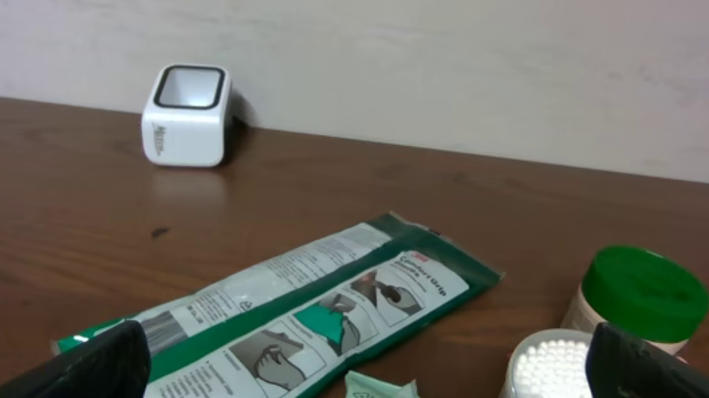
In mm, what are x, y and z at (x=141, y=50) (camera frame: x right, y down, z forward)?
(-287, -201, 591)

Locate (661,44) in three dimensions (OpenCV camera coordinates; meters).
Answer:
(0.373, -0.187, 0.518)

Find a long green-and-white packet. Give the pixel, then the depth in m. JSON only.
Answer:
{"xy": [300, 319], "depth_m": 0.293}

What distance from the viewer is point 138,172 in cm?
48.8

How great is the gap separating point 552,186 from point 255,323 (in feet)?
1.382

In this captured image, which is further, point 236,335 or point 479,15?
point 479,15

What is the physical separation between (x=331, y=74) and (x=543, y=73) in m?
0.272

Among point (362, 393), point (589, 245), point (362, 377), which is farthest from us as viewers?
point (589, 245)

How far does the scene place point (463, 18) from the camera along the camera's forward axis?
1.729 feet

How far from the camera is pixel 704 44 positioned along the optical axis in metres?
0.513

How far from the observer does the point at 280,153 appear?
55.7 centimetres

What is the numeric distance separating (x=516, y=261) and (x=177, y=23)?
1.658 ft

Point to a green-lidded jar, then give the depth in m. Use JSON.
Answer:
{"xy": [645, 295], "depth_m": 0.252}

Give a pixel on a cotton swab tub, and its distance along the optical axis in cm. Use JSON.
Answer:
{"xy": [566, 373], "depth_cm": 20.4}

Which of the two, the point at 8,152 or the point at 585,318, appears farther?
the point at 8,152

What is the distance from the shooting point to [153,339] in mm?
277

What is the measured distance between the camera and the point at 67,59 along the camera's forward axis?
610 millimetres

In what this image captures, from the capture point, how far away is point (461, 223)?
0.456 m

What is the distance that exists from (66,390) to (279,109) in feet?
1.853

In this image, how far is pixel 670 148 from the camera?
579 millimetres

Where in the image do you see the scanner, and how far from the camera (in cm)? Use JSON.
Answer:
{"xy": [188, 114], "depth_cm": 47.9}
